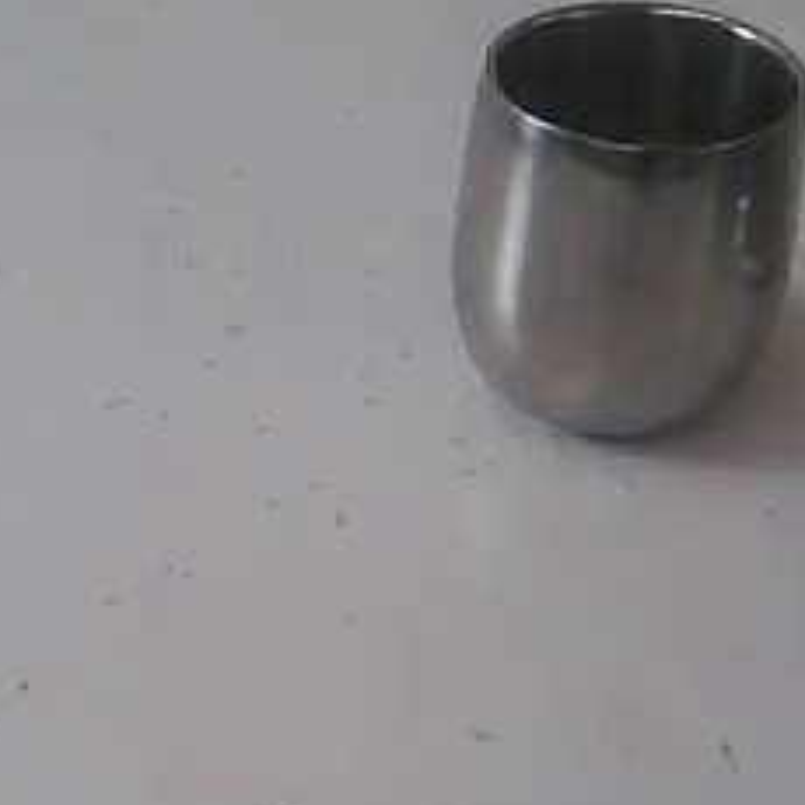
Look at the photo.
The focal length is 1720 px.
- What's the minimum gripper opening that fits around the cup @ <628, 218>?
- Around 7.6 centimeters
- Give me the range from the camera to the cup @ <628, 218>.
- Around 36.1 centimeters
